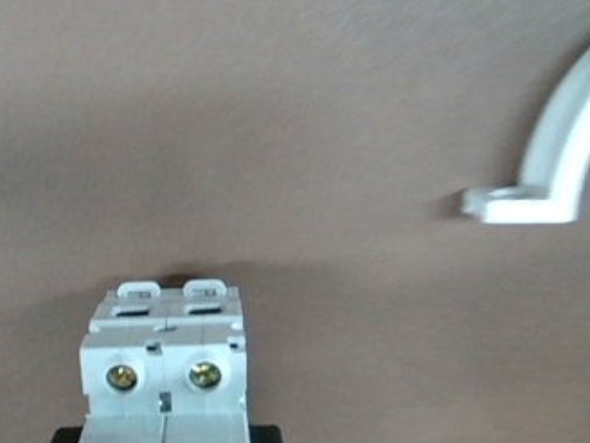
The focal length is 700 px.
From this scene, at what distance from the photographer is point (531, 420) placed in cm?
21.6

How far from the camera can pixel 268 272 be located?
0.198 m

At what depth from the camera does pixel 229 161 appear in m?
0.189

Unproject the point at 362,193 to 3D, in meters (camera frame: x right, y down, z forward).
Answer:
(0.018, -0.008, 0.194)

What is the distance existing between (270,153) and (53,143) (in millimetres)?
59

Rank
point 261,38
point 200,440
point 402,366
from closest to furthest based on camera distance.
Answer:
1. point 200,440
2. point 261,38
3. point 402,366

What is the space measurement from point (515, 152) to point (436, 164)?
0.021m

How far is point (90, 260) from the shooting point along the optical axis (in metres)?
0.192

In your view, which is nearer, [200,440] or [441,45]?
[200,440]

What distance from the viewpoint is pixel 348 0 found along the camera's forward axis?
0.594 feet

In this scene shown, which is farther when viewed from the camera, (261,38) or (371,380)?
(371,380)

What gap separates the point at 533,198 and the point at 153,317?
99mm

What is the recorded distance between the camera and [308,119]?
188 mm

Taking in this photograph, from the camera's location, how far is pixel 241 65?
183 mm

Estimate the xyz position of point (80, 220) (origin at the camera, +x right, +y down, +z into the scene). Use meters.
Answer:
(-0.060, 0.000, 0.189)

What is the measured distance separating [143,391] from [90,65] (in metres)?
0.087

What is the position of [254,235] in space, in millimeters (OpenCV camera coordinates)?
(-12, 4, 195)

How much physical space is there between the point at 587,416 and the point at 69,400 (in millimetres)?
154

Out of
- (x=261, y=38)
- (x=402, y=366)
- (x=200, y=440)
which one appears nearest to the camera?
(x=200, y=440)

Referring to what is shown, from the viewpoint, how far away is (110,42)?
0.178 m

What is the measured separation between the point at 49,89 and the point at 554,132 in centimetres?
13.1

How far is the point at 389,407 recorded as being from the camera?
0.211 m

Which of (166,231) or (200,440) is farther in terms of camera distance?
(166,231)
